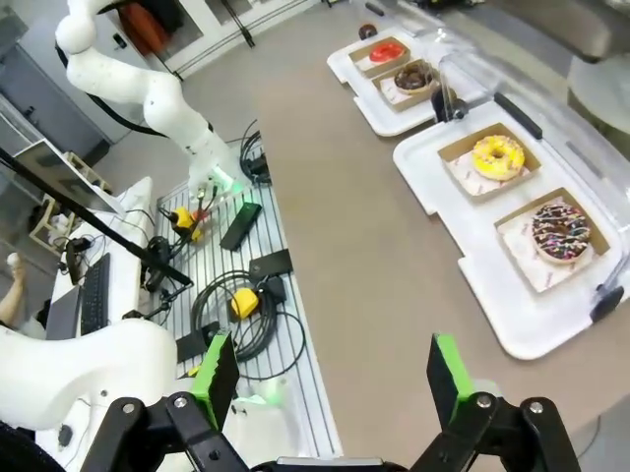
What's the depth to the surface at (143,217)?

Roughly 112.2 centimeters from the viewpoint.

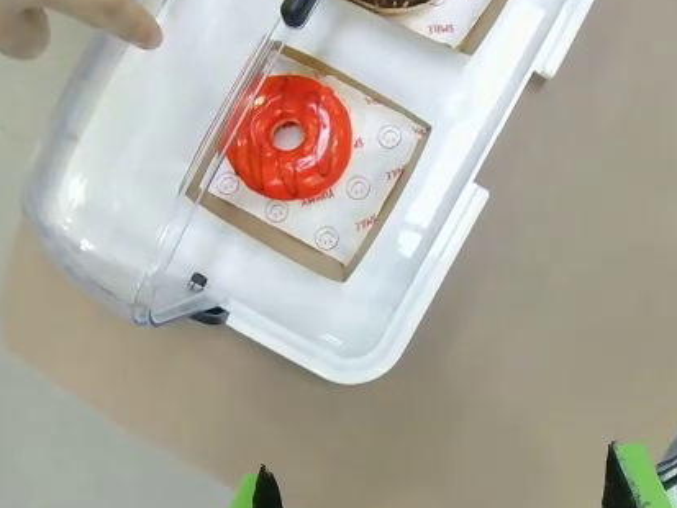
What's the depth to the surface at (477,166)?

Roughly 42.2 centimeters from the viewpoint.

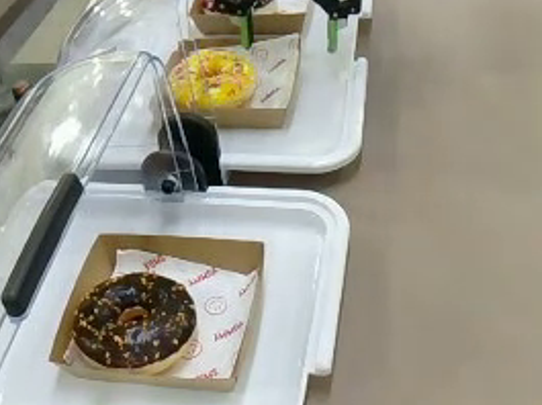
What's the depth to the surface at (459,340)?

Roughly 54.1 centimeters from the viewpoint.

